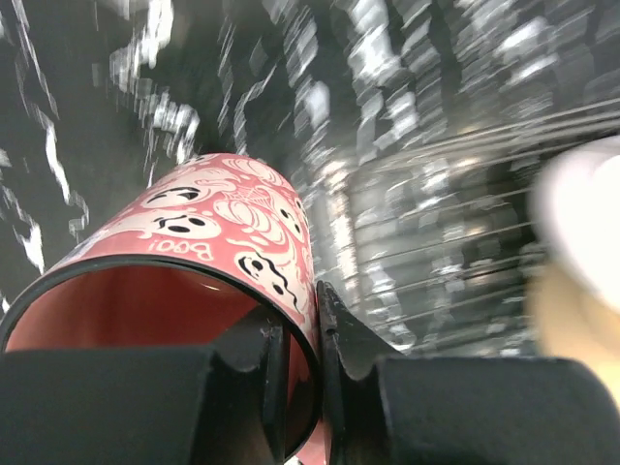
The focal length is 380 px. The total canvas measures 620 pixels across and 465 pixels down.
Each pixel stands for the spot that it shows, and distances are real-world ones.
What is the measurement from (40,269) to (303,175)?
21.4 cm

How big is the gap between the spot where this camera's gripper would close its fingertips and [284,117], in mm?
177

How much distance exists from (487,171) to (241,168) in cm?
25.5

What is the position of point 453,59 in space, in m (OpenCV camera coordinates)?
(0.113, -0.140, 0.298)

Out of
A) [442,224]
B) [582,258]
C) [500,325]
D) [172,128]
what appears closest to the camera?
[582,258]

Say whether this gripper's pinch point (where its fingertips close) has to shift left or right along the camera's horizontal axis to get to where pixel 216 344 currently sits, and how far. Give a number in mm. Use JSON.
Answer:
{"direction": "left", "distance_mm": 18}

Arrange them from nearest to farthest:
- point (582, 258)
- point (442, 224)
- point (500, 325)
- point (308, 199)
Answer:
point (582, 258)
point (308, 199)
point (442, 224)
point (500, 325)

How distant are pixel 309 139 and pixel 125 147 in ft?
0.447

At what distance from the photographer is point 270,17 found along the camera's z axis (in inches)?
10.58

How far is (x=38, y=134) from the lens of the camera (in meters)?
0.262

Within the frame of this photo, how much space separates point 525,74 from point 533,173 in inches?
3.36

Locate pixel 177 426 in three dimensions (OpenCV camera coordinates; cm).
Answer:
(-1.1, 1.6, 3.1)

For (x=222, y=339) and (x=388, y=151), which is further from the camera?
(x=388, y=151)

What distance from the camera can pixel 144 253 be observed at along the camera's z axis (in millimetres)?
84

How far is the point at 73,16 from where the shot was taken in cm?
24.8

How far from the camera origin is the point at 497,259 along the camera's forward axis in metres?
0.352

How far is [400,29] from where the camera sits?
11.24 inches

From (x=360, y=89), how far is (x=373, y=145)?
0.044m

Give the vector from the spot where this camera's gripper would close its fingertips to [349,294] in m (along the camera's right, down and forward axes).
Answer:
(0.035, 0.032, 0.185)

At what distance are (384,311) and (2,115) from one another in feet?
1.078

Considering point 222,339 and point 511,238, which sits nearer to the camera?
point 222,339

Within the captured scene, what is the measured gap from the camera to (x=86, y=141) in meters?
0.268

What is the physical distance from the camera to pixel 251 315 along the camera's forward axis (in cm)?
10.0

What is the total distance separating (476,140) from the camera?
31.8 centimetres

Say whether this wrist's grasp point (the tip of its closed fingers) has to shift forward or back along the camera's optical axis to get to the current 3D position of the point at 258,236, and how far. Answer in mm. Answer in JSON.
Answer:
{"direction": "back", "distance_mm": 40}

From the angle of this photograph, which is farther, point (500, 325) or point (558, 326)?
point (500, 325)

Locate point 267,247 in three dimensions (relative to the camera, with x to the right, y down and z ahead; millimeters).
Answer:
(-12, 3, 108)
